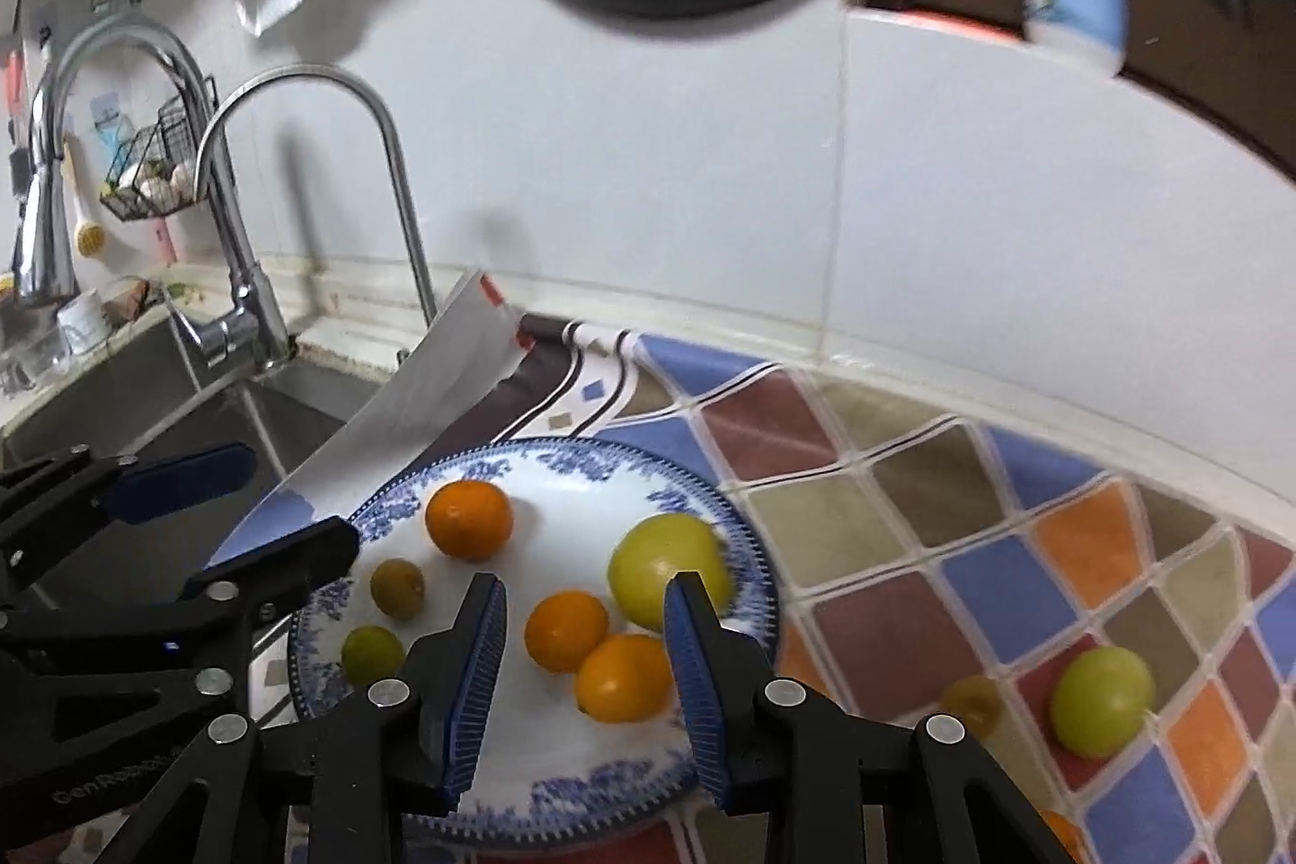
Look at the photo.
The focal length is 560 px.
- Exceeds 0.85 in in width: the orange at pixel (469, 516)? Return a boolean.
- True
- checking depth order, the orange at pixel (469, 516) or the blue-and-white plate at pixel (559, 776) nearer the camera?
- The blue-and-white plate
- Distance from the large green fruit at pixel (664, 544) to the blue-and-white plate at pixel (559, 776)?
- 3.8 in
